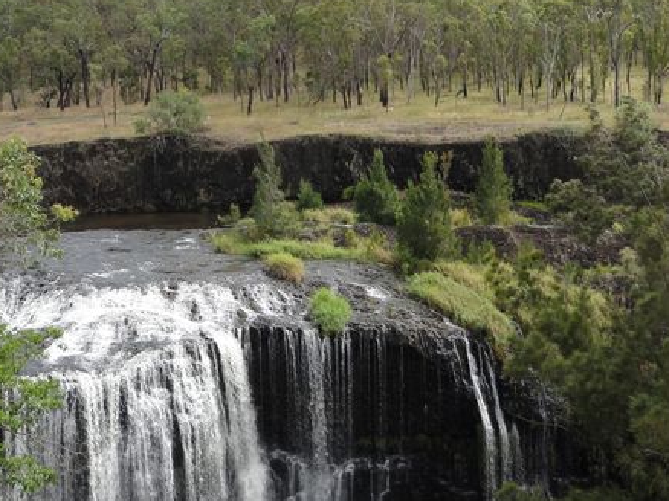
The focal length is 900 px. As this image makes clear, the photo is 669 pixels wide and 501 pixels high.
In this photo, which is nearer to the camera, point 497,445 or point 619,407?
point 619,407

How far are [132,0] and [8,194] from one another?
52.5m

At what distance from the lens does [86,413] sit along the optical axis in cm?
1524

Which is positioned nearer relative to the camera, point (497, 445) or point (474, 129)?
point (497, 445)

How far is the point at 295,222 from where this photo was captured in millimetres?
27249

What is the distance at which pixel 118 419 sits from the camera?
610 inches

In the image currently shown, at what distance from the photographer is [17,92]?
6227cm

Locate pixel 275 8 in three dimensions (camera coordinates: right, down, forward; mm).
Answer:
(-3530, -14502, 52933)

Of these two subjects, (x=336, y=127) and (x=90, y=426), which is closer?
(x=90, y=426)

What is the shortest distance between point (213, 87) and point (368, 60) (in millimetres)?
13793

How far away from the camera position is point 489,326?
1844 centimetres

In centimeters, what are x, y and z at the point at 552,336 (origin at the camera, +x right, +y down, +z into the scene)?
(231, 90, 986)

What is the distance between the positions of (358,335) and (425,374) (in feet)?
4.90

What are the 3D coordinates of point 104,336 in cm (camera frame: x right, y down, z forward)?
(-442, 163, 1736)

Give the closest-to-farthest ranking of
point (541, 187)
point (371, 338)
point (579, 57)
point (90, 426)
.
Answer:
point (90, 426) < point (371, 338) < point (541, 187) < point (579, 57)

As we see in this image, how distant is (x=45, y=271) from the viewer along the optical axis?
73.6 feet

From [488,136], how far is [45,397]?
101 feet

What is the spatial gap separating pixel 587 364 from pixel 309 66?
159 ft

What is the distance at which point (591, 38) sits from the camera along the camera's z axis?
4838 cm

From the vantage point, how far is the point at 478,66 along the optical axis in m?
54.1

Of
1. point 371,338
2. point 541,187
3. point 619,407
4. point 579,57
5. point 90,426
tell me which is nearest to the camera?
point 619,407

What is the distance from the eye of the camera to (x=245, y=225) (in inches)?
1094

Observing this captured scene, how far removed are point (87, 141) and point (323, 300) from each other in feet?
95.6
